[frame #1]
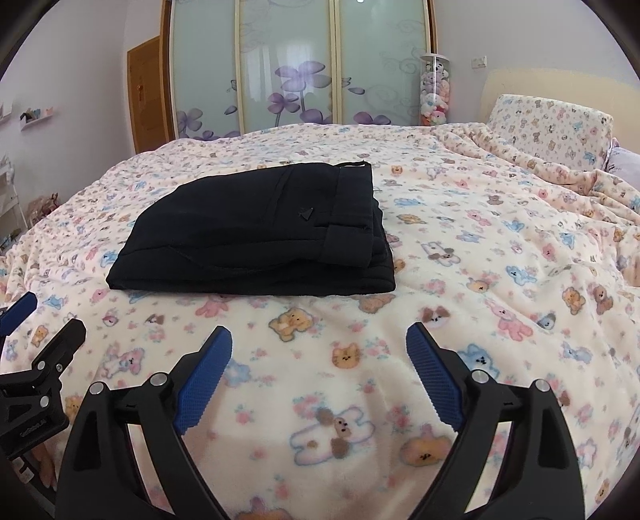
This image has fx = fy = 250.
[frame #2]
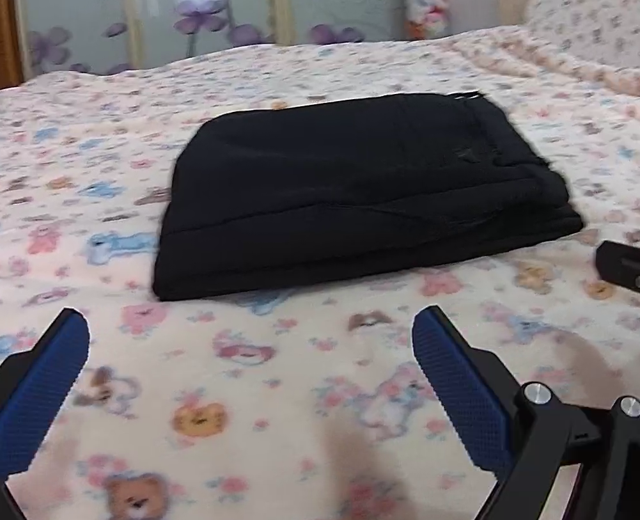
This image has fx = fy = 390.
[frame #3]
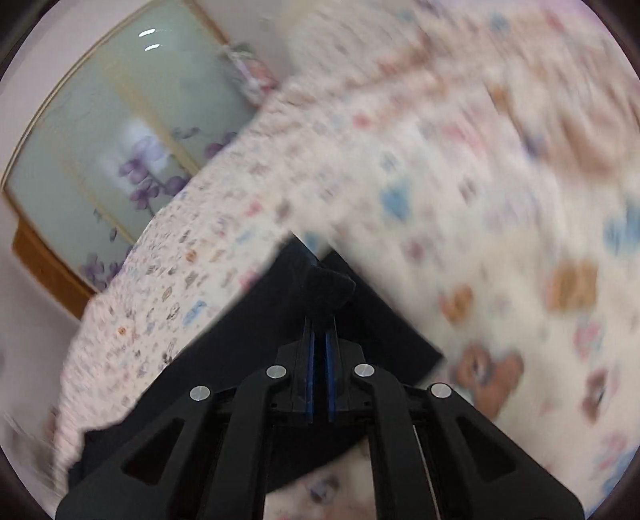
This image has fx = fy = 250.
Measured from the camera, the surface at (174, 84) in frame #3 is 1.38 m away.
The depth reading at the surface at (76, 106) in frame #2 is 0.67 m.
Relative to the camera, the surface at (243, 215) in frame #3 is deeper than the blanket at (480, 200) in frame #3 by 0.24 m.
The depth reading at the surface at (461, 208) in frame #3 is 0.16 m.
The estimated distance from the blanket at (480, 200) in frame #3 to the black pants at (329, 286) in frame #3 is 0.14 m.
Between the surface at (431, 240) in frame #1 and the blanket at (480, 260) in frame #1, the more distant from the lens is the surface at (431, 240) in frame #1.
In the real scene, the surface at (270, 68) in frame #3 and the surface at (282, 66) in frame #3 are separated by 0.22 m, point to point.
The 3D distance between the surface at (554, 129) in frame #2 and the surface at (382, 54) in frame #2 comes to 0.72 m.
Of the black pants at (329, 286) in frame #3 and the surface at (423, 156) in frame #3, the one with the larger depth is the surface at (423, 156) in frame #3.
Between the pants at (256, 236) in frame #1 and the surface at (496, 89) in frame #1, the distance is 1.53 m.
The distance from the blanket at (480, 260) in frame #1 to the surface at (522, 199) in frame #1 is 0.29 m.
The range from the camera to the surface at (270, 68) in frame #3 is 1.39 m.
